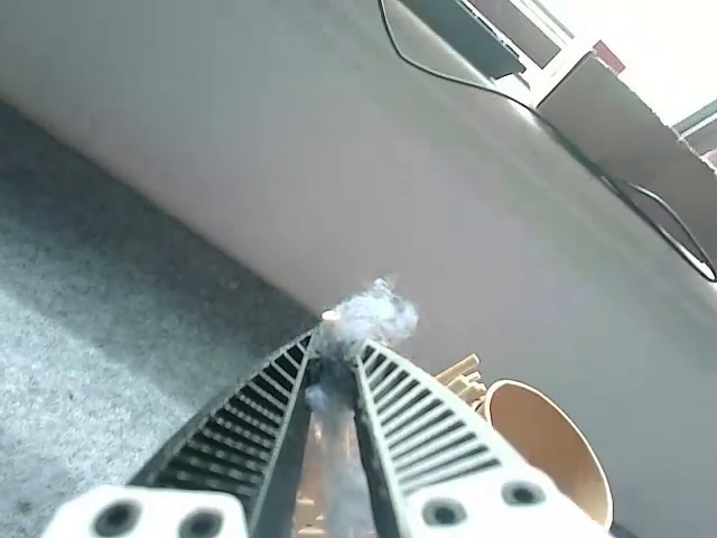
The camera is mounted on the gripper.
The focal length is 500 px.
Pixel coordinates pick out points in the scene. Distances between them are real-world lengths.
line length the point at (x=53, y=385) to the point at (x=263, y=411)	27.9 cm
the point at (x=530, y=148) depth from viewpoint	37.6 cm
far object the point at (x=289, y=330) vs the point at (x=657, y=29)	the point at (x=657, y=29)
depth to the point at (x=299, y=116)	43.1 cm
the point at (x=53, y=385) or the point at (x=263, y=411) in front	the point at (x=263, y=411)
the point at (x=73, y=421) depth (from camera)	31.0 cm
